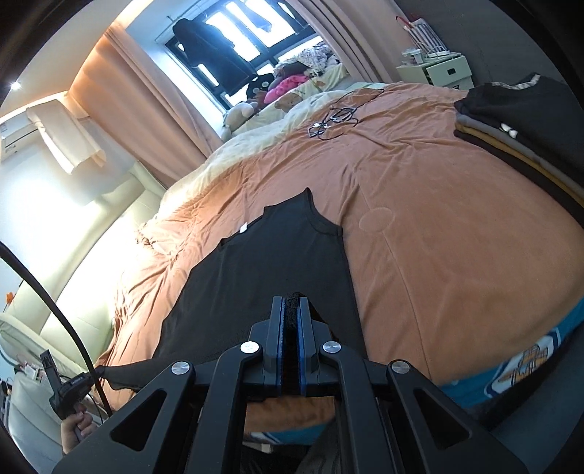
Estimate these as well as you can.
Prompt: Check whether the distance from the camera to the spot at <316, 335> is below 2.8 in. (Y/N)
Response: N

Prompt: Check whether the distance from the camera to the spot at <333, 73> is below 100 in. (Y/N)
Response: Y

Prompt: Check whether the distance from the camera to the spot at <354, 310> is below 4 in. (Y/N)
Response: N

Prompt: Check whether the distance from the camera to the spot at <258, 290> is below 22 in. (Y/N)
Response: Y

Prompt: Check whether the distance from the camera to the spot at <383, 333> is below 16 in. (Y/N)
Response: Y

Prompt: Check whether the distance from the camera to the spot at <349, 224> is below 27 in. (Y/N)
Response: Y

